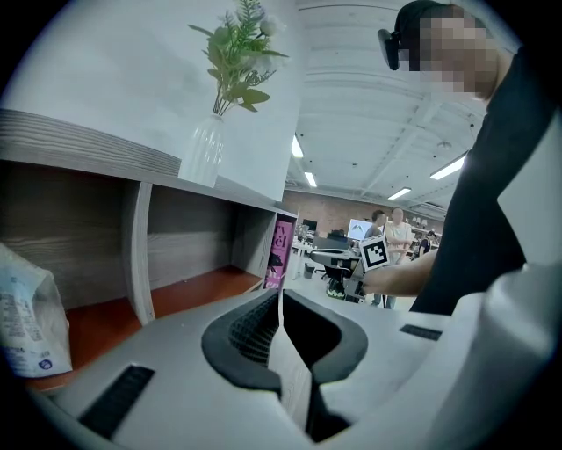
- Guess how far the book at [282, 254] is from the lens. No need to be exact. Tell me briefly.
- About 423 millimeters from the camera.
- Is the point at [369, 199] more remote from the camera than the point at [198, 265]?
- yes
- How far from the camera would you say the point at [192, 163] is? No need to be exact. Answer in a sentence.
- That's 160 millimeters.
- So which is further, the point at [320, 123] or the point at [250, 286]? Answer in a sentence.
- It's the point at [320, 123].
- How far off is the point at [250, 189] from whoever took this picture? No need to be exact. Tell me briefly.
- Roughly 433 millimeters from the viewpoint.
- Tell me the distance from the camera to the point at [401, 191]. No need to be exact. Tell me briefly.
- Approximately 2489 millimeters.
